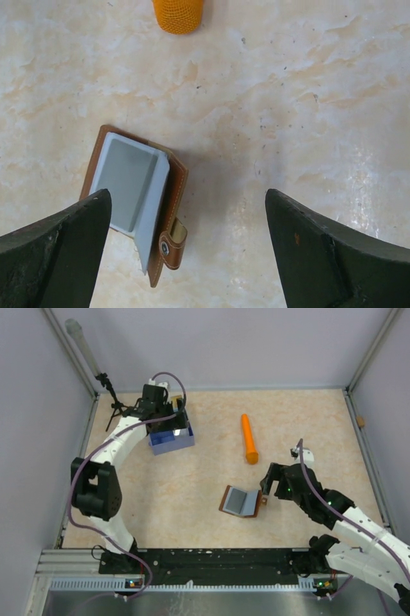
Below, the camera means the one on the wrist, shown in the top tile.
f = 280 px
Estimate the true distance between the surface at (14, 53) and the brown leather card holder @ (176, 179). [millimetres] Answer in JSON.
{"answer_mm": 291}

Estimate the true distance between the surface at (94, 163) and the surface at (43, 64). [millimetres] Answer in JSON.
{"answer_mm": 143}

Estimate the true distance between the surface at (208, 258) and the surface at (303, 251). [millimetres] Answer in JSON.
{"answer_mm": 188}

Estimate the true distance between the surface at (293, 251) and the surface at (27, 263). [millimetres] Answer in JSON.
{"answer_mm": 90}

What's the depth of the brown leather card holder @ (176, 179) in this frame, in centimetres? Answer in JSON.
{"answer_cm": 22.1}

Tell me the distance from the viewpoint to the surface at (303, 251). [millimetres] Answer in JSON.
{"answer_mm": 99}

